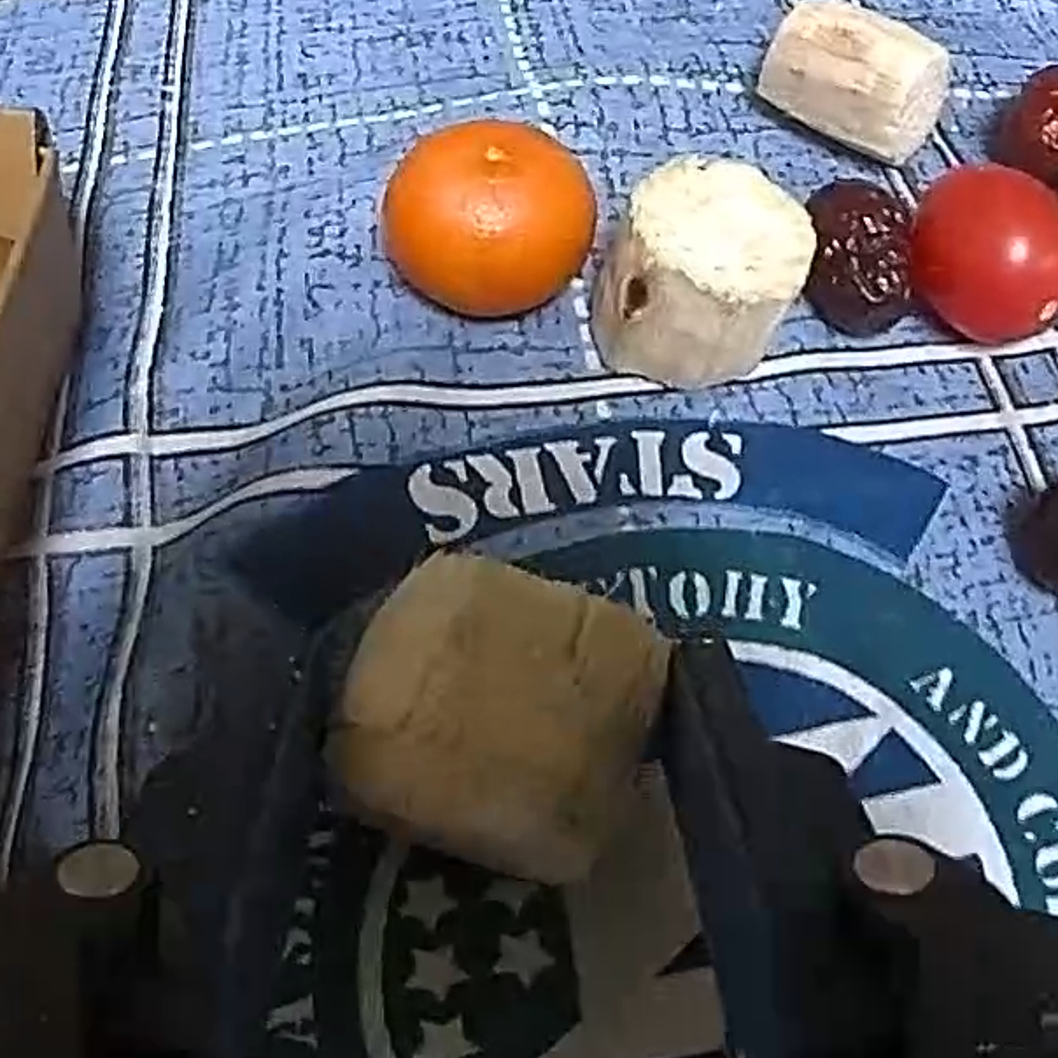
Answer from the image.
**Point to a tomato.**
<999, 253>

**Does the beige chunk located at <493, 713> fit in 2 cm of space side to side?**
No.

